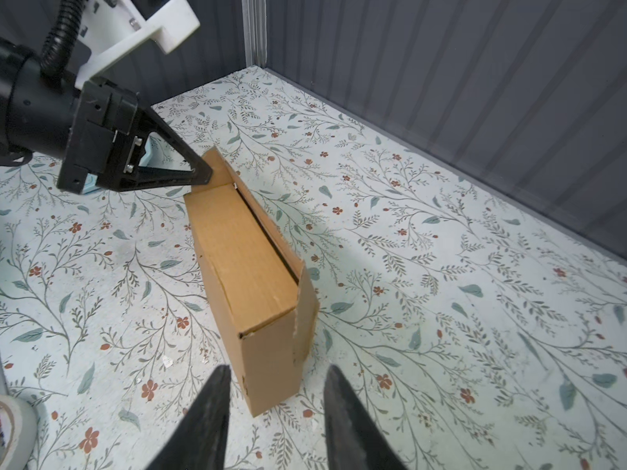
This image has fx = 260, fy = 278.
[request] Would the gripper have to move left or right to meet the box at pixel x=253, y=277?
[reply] left
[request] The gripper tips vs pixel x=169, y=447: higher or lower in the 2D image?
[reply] higher
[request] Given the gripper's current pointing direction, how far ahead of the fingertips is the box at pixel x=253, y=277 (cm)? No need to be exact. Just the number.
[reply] 9
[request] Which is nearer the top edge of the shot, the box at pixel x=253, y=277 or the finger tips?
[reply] the box at pixel x=253, y=277
